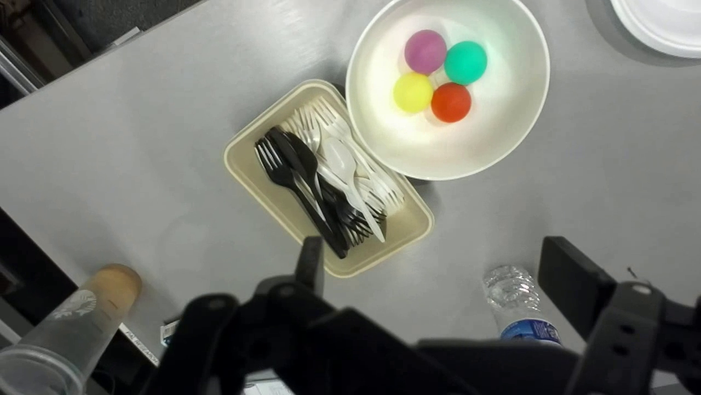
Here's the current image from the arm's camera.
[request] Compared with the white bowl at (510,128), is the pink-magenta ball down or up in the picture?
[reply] up
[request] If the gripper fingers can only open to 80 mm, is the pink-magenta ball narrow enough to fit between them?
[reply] yes
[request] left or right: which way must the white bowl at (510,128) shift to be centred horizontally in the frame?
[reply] left
